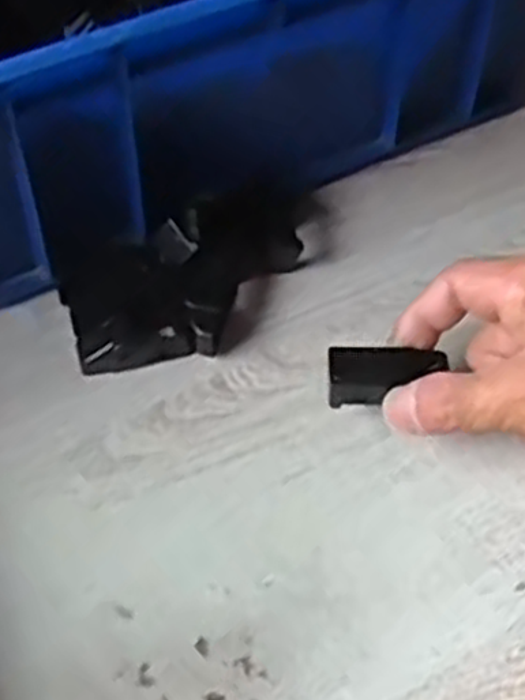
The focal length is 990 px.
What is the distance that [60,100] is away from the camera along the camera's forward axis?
0.399 metres

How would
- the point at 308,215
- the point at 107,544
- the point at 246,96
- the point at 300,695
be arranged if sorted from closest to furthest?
the point at 300,695
the point at 107,544
the point at 246,96
the point at 308,215

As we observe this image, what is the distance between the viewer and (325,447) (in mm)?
422

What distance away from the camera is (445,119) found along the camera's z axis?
0.538m

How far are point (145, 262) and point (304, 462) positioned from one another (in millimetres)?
126

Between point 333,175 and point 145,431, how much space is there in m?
0.183

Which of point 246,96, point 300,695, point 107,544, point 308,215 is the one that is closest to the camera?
point 300,695

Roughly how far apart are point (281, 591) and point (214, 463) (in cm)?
6.4

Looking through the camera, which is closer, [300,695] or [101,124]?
[300,695]

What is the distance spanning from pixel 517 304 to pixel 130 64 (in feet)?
0.603

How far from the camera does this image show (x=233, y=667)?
0.364 meters

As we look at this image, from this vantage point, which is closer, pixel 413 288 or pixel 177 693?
pixel 177 693

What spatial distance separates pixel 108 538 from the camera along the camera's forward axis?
0.395 metres

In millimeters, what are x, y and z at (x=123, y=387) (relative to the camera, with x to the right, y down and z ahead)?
(-62, 17, 441)

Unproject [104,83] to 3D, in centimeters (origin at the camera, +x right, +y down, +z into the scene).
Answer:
(-6.5, -10.9, 40.5)

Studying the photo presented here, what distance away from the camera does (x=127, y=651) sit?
36.8 centimetres

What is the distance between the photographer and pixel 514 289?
0.388m

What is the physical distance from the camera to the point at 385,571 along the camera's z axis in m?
0.388

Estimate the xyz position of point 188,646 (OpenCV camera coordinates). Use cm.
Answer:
(-2.8, 11.1, 36.9)

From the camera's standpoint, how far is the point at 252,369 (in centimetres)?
44.8

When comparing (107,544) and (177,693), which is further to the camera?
(107,544)

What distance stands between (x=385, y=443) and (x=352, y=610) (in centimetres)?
7.7

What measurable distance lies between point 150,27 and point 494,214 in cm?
21.4
